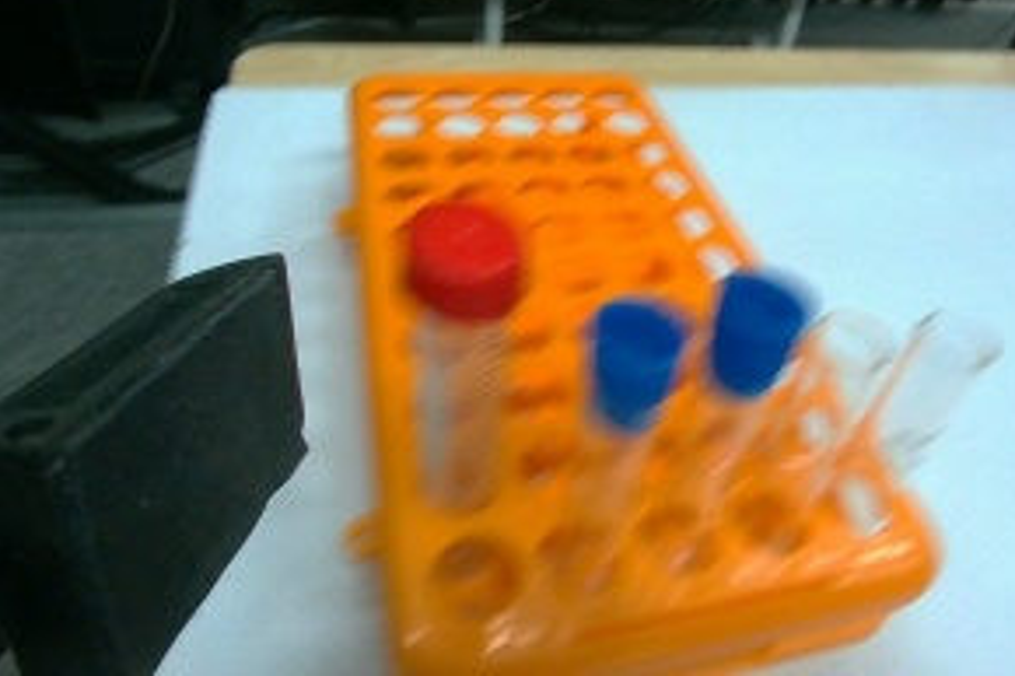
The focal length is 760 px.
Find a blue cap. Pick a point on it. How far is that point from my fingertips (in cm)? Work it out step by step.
Where the fingertips would meet: at (663, 308), depth ≈ 11.4 cm
Blue cap: at (638, 330), depth ≈ 12.7 cm
Ahead = object depth - fingertip depth = 12.7 - 11.4 = 1.3 cm
Right of the fingertips ≈ -0.3 cm
Down from the fingertips ≈ 0.5 cm
Total distance = √(ahead² + right² + down²) = √(1.3² + (-0.3)² + 0.5²) = 1.4 cm
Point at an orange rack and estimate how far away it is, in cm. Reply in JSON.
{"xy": [554, 148], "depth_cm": 28.9}
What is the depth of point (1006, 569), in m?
0.23
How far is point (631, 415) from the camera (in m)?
0.13
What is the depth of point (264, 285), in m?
0.08
